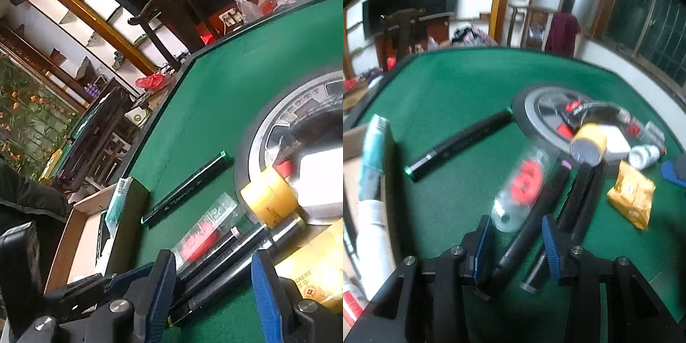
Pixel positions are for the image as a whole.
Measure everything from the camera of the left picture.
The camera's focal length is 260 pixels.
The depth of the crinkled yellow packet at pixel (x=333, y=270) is 0.11 meters.
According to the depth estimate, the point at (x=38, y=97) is 2.87 meters from the camera.
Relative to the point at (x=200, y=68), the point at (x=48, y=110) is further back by 2.35 meters.
